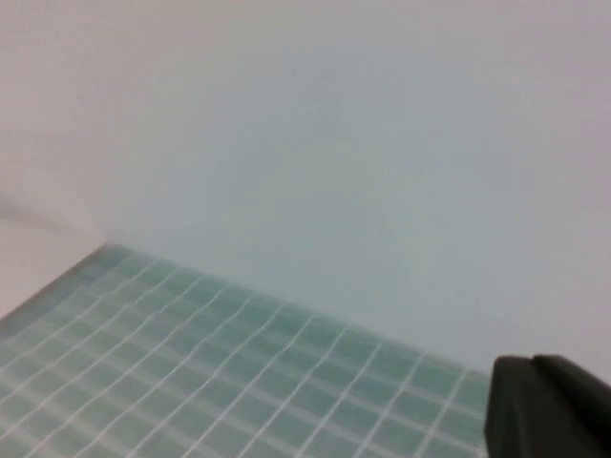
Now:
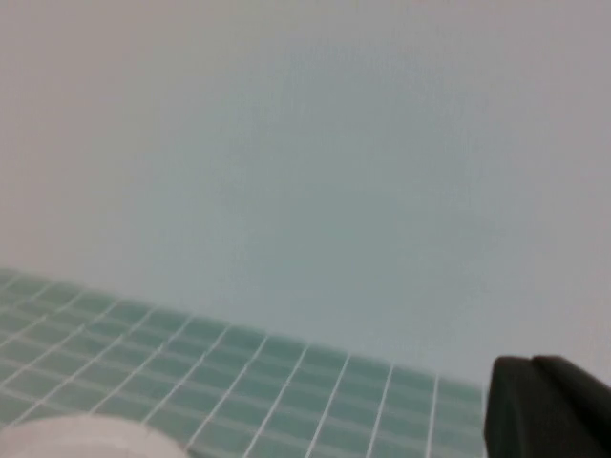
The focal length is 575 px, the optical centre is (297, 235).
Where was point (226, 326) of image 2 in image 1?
[456, 416]
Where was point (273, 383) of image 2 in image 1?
out of view
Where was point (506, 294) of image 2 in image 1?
out of view
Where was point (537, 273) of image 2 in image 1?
out of view
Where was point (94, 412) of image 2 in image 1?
out of view
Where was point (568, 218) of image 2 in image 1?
out of view
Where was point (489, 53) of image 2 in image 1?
out of view
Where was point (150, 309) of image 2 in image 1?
[369, 387]
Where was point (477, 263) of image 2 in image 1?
out of view
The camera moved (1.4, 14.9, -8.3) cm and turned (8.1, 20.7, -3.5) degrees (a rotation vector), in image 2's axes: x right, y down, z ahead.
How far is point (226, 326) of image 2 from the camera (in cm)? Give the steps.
Same point in image 1: (456, 416)
Lens distortion: small
Without the rotation = (456, 416) rotated by (-8.1, -20.7, 3.5) degrees = (233, 507)
Shift in y = 507 - 326 = 181 px
Pixels from centre = 507 - 235 = 272 px
Depth = (focal length · move down - pixels from centre · move ahead) / shift = (575 · 14.9 - 272 · (-8.3)) / 181 = (8567.5 - (-2257.6)) / 181 = 10825.1 / 181 = 59.8 cm
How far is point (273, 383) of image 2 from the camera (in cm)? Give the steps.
Same point in image 1: out of view, so can't triangulate
Depth ≈ 52.7 cm
